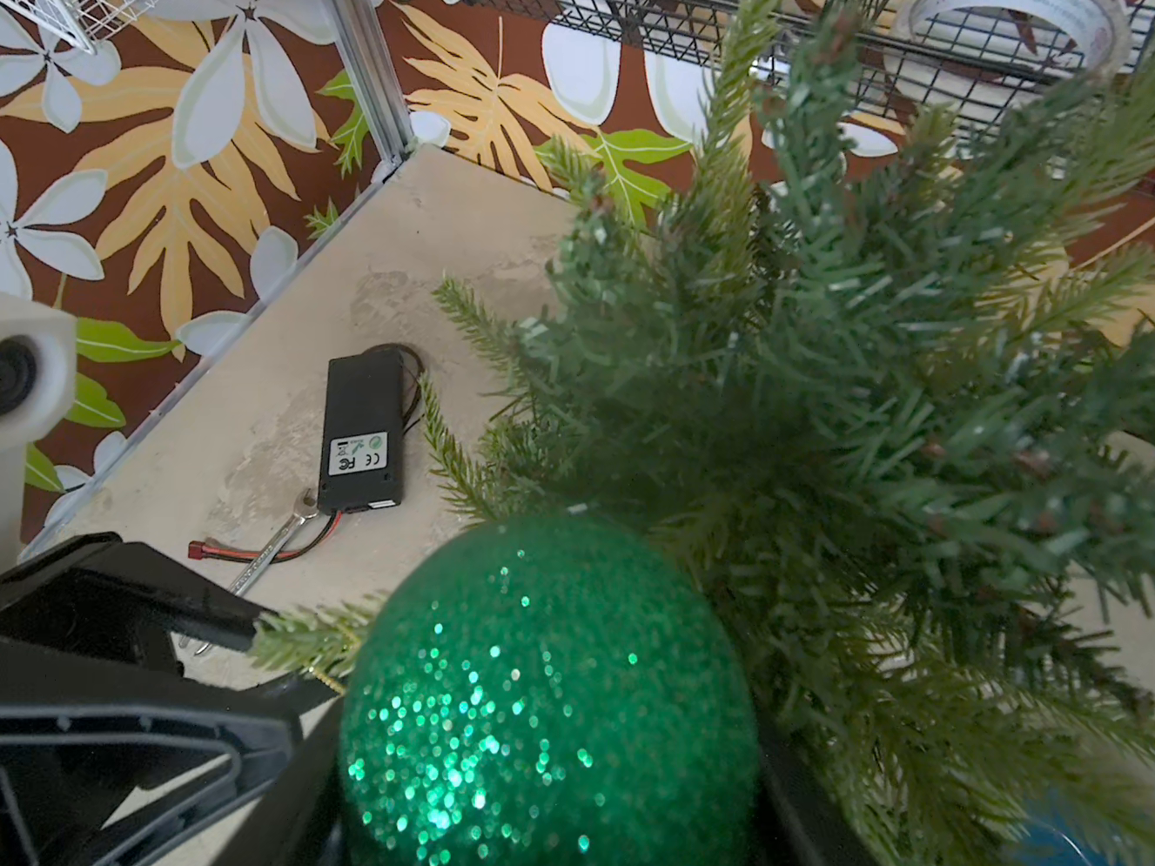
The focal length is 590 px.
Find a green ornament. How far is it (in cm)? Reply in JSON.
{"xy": [552, 741], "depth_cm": 6.3}
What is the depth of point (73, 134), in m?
0.472
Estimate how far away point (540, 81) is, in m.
0.563
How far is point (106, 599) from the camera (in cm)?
16.6
